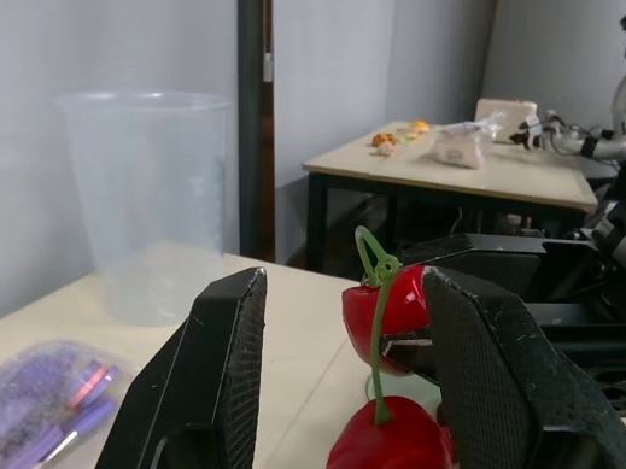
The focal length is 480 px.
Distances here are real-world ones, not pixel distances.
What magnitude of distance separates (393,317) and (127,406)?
63mm

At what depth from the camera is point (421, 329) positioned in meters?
0.106

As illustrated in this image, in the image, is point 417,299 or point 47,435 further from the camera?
point 47,435

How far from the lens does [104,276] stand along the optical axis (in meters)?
0.583

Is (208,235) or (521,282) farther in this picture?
(208,235)

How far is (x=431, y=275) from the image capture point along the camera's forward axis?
0.310ft

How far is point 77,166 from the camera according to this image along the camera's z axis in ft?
1.805

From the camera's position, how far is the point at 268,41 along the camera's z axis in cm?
114.0

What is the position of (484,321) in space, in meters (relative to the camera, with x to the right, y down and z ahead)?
(0.025, 0.013, 0.071)

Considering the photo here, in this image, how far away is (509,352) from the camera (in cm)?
6.5

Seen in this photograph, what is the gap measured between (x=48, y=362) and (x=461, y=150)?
4.124 feet

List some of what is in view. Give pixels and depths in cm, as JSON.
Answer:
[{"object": "arched stem", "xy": [374, 344], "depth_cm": 10.6}]

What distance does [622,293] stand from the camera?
0.138 meters

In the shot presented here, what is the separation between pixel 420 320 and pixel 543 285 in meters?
0.061

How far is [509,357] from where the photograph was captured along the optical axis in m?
0.064

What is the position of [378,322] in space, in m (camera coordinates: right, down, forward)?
(0.014, 0.020, 0.105)

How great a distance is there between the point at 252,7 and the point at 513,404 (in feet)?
3.811

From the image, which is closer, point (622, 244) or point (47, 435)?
point (622, 244)
